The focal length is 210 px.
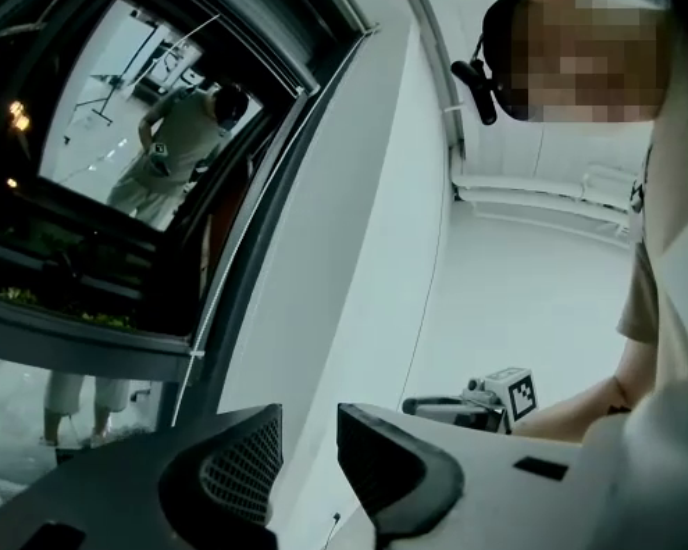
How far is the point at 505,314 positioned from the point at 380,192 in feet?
5.316

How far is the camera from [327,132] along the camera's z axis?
20.17 inches

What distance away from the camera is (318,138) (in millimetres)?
520

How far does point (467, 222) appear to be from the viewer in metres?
1.794

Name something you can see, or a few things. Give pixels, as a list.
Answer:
- glass (71, 199)

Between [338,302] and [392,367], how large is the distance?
1.407 feet

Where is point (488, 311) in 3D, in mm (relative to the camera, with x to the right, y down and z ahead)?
(1111, 249, 1481)

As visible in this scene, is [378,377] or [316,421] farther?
[378,377]

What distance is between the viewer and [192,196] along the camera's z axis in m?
0.692

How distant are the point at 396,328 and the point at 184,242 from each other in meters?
0.687

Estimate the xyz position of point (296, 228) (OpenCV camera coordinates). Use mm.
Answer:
(-95, -98, 427)

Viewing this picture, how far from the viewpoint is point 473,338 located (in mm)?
1452

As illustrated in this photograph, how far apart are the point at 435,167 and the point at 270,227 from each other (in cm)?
79.7

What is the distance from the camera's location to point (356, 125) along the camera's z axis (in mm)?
463

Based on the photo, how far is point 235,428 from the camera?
6.8cm

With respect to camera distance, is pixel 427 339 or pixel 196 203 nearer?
pixel 196 203

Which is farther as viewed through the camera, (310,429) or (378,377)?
(378,377)

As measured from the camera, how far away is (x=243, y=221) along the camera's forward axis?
0.432 m
